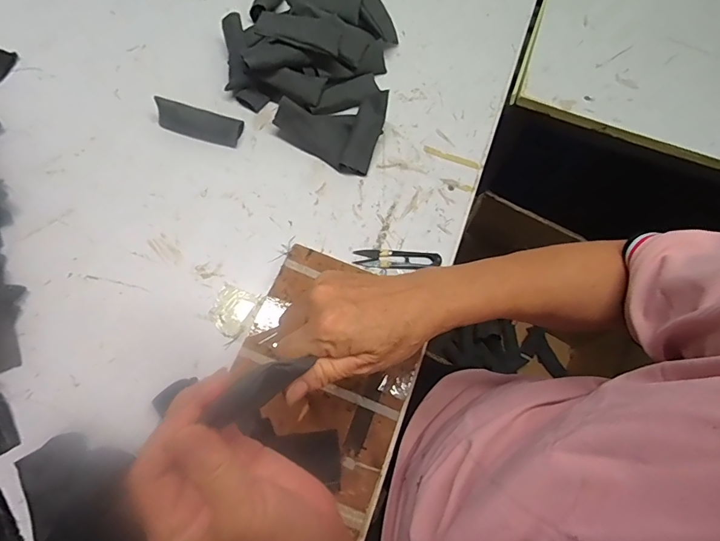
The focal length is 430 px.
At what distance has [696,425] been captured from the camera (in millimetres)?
212

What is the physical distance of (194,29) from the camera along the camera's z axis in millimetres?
629

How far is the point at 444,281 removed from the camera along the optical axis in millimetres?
297

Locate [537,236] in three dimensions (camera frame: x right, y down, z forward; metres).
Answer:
(0.367, -0.070, 0.895)

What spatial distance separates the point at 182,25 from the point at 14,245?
384mm

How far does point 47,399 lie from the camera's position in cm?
43.9

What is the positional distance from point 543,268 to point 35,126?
0.631 m

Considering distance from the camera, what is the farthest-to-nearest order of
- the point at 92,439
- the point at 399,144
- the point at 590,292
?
the point at 399,144, the point at 92,439, the point at 590,292

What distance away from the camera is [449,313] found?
0.936 ft

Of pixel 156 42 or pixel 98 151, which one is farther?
pixel 156 42

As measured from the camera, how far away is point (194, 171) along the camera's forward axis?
21.46 inches

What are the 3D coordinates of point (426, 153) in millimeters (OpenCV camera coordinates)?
(88, -156, 575)

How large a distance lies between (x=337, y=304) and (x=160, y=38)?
576 mm

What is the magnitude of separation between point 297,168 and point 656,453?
0.463 m

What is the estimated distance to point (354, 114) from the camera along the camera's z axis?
56.4 cm

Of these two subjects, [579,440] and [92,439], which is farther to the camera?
[92,439]

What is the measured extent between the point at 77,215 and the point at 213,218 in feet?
0.523

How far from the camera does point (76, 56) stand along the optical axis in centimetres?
60.6

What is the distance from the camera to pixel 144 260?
497mm

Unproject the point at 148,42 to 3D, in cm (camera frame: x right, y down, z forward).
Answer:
(-30.5, -32.8, 62.2)

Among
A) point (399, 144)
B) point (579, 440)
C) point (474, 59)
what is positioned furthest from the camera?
point (474, 59)

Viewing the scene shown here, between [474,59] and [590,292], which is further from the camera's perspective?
[474,59]

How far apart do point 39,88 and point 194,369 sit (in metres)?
0.450
